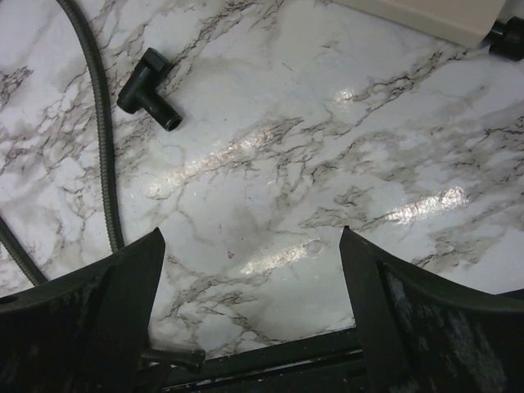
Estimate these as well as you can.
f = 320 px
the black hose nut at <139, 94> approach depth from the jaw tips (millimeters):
193
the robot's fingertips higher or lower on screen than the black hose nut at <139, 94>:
lower
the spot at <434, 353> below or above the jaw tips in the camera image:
below
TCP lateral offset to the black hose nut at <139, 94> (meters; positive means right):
-0.112
